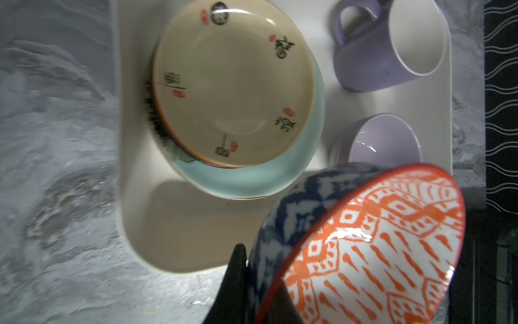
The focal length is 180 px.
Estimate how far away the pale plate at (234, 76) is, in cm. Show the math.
Real size ≈ 15.6 cm
Edge pixels: (152, 83), (314, 83)
Size in the image = 314 - 152 = 162 px
Depth = focal length × real size / size in the image = 180 × 15.6 / 162 = 17.3 cm
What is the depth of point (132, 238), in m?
0.135
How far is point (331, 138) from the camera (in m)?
0.269
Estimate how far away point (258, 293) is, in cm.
6.1
